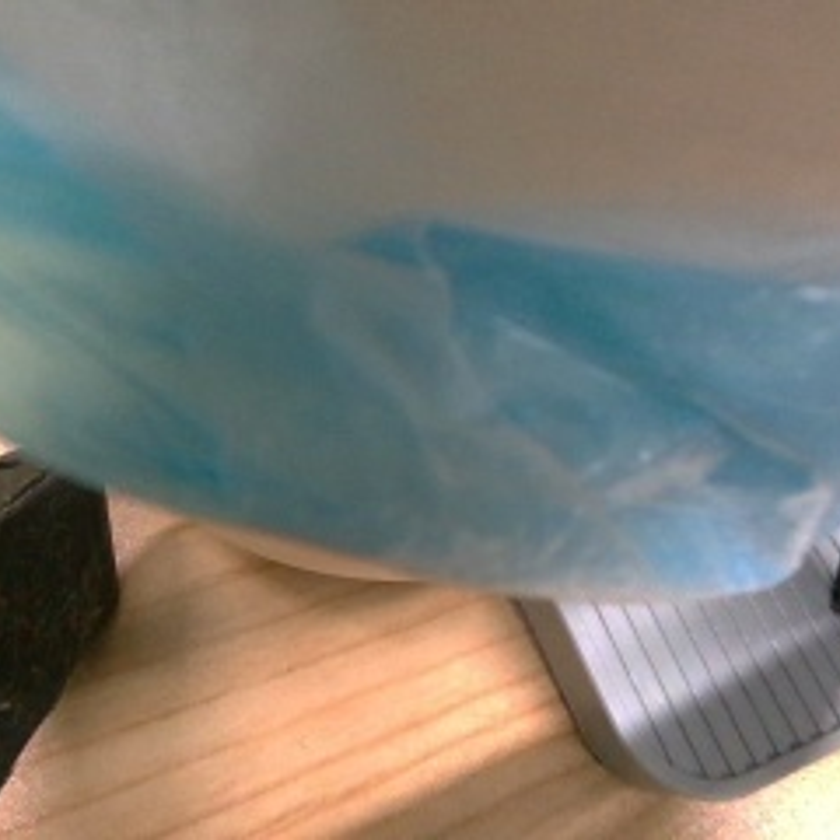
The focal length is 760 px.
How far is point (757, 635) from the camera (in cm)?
9.4
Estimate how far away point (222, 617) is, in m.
0.097
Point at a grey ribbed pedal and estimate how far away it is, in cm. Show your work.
Position in the image: (722, 684)
Opposite edges: (574, 727), (826, 606)
Size in the image = √((826 − 574)² + (727 − 606)²) = 280 px
Physical size ≈ 3.4 cm
Distance = focal length × physical size / size in the image = 760 × 3.4 / 280 = 9.2 cm
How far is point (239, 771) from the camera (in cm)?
8.9
